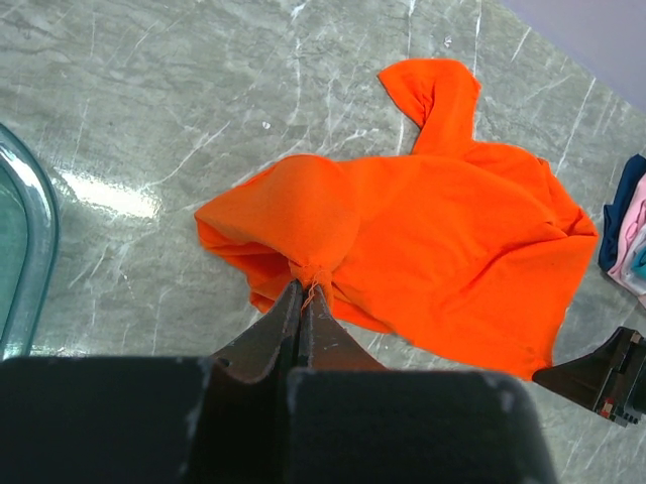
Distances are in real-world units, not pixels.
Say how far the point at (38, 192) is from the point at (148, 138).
0.118 m
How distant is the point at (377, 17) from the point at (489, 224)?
0.256 m
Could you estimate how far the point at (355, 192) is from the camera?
0.360 m
